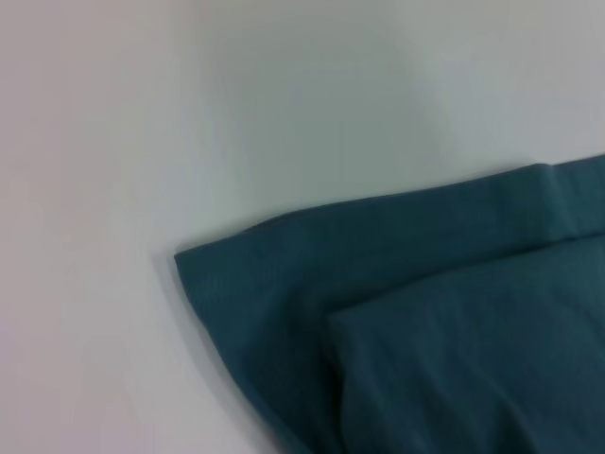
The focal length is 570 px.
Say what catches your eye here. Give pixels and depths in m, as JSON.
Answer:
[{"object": "shirt", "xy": [424, 321], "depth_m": 0.217}]

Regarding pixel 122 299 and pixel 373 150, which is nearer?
pixel 122 299

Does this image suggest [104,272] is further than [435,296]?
No

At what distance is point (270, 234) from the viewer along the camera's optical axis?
220 mm

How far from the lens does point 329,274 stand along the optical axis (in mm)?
222

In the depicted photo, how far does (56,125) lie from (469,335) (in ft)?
0.564

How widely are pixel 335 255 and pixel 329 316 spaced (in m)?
0.028

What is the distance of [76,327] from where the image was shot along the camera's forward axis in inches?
7.20

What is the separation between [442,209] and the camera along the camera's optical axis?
255mm

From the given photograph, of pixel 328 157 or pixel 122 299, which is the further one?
pixel 328 157

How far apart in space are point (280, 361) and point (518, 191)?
0.144 metres

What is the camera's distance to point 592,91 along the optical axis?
337mm

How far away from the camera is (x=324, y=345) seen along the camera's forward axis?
20.9cm

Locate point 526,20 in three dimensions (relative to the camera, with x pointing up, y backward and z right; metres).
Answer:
(0.123, -0.339, 0.134)

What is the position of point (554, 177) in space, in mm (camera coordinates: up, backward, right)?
(26, -284, 126)

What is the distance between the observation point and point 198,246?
0.676 feet

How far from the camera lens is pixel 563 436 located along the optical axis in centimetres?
23.3

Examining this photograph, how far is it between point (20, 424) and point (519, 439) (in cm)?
17.3
